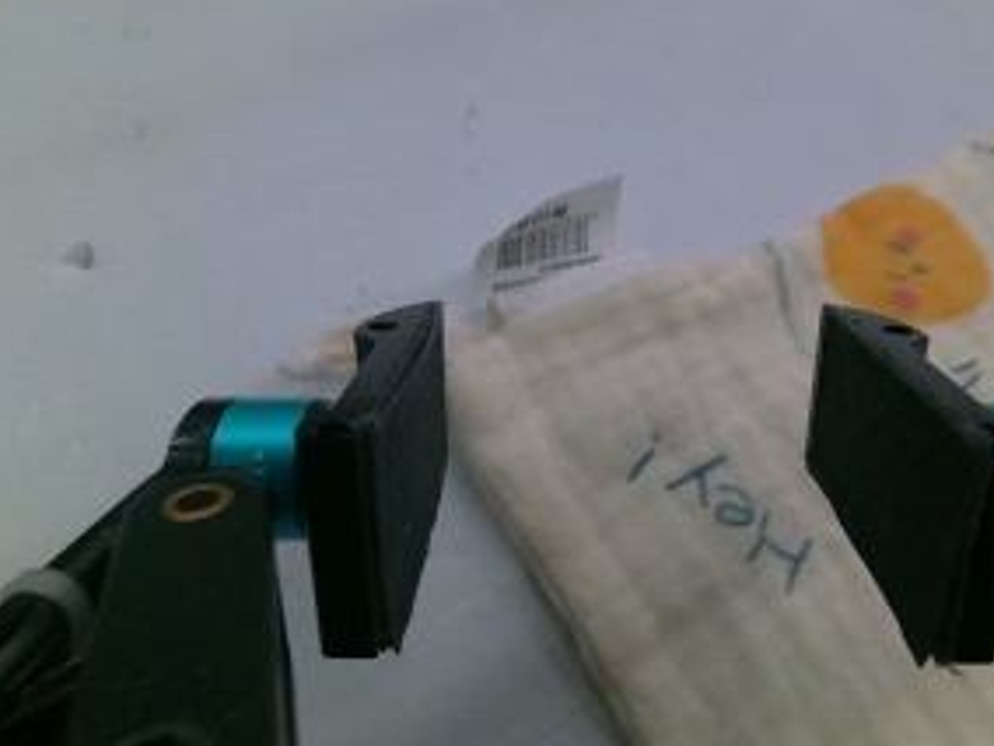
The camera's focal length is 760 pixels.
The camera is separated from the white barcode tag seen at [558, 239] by 15 centimeters.
